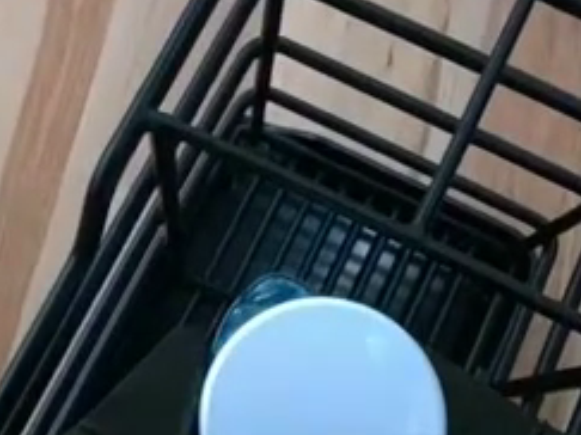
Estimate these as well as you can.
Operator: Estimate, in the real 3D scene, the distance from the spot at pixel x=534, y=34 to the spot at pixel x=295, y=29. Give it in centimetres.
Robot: 6.2 centimetres
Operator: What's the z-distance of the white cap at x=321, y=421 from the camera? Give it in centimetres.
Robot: 7.6 centimetres
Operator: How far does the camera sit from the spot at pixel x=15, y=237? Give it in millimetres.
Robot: 181 millimetres
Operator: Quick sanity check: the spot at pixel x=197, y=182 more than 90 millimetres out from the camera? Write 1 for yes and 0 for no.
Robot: 1
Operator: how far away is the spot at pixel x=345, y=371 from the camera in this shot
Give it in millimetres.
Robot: 77 millimetres
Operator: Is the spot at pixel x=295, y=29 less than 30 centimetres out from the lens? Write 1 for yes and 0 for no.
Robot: 1
